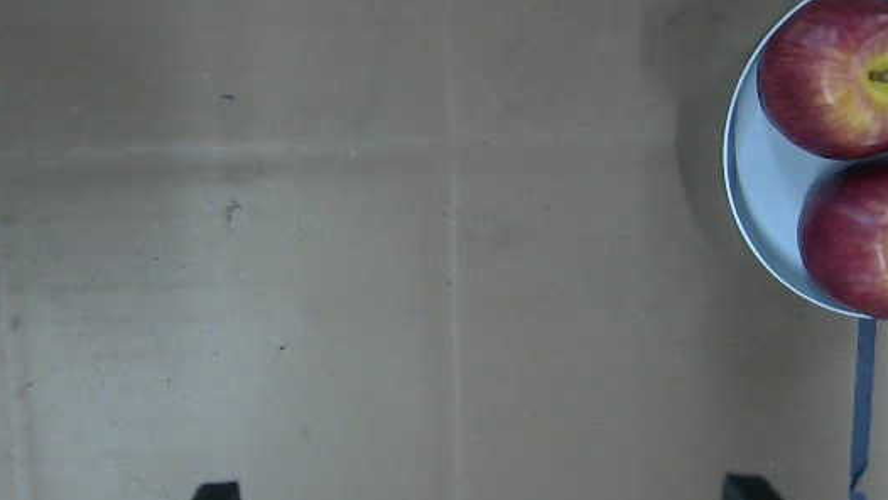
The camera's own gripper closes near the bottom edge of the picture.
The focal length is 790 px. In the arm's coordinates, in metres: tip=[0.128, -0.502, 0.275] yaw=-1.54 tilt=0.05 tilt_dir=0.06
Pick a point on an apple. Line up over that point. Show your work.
Apple: pixel (851, 70)
Going straight down, the gripper lands at: (443, 289)
Gap right in the picture ≈ 0.182 m
Gap up in the picture ≈ 0.105 m
Picture right, in the arm's axes = (cos(yaw), sin(yaw)) = (cos(-1.54), sin(-1.54)) = (0.031, -1.000)
Picture up, in the arm's axes = (-sin(yaw), cos(yaw)) = (1.000, 0.031)
Move = gap right · picture right + gap up · picture up = 0.182 · (0.031, -1.000) + 0.105 · (1.000, 0.031) = (0.111, -0.179) m
New position = tip + move = (0.128, -0.502) + (0.111, -0.179) = (0.239, -0.681) m
Distance to move = √(0.111² + (-0.179)²) = 0.211 m
Already lined up (within 0.02 m)? 0.211 ≥ 0.02, so no
